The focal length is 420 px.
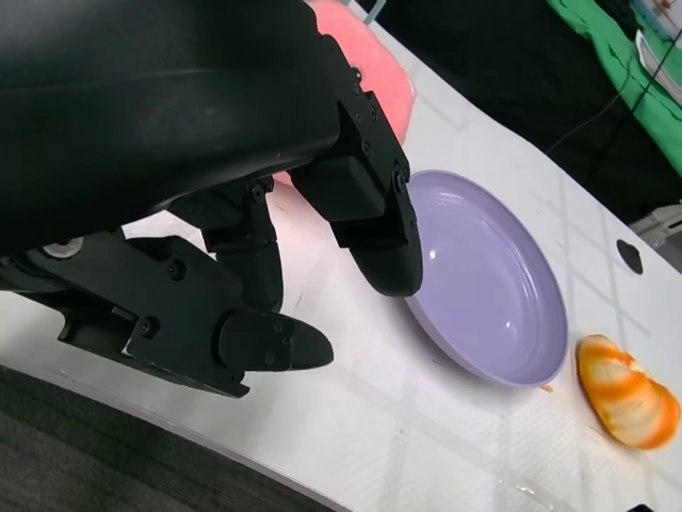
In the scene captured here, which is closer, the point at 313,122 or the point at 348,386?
the point at 313,122

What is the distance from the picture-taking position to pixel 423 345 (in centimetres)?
31.2

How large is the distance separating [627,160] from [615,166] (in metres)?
0.025

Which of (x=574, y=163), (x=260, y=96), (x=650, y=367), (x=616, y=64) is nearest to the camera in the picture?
(x=260, y=96)

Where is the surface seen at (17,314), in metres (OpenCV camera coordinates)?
(-0.148, 0.026, 0.187)

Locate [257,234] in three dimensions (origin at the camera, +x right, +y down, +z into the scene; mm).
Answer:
(-30, -7, 142)

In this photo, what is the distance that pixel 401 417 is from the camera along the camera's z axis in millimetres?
271

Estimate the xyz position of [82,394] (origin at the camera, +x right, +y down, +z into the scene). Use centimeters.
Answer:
(-12.1, 6.3, 19.2)

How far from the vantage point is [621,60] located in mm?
783

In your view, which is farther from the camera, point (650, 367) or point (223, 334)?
point (650, 367)

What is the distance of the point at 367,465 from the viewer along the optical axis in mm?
243

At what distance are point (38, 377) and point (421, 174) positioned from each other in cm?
30.5

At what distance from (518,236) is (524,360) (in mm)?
137

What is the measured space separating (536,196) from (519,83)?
0.394 meters

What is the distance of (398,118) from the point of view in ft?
0.907

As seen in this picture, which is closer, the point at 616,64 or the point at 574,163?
the point at 616,64

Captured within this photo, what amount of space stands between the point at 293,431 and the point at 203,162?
0.199m

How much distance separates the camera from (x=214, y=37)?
65mm

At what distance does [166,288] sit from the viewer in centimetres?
8.6

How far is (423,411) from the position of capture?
28.3cm

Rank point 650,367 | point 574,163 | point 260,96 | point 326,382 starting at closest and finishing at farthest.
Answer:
1. point 260,96
2. point 326,382
3. point 650,367
4. point 574,163

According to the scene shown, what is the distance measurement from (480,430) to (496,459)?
2.2 centimetres

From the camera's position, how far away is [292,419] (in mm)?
232
